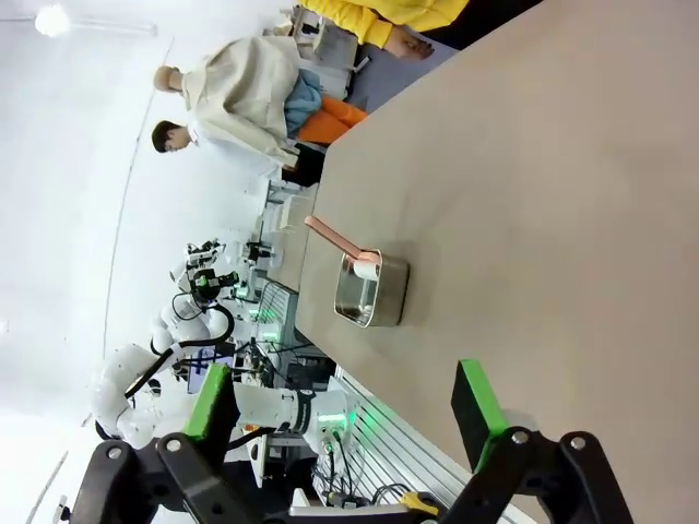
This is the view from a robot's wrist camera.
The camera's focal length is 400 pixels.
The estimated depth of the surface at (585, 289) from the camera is 0.32 m.
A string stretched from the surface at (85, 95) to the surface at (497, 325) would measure 5.32 m.
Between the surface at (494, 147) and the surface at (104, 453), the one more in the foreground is the surface at (104, 453).
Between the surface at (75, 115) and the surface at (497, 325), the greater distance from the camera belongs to the surface at (75, 115).
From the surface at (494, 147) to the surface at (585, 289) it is 0.24 m.
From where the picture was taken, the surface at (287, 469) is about 2.30 m away.
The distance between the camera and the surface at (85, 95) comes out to 3.81 m.
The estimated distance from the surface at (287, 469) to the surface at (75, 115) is 4.62 m.
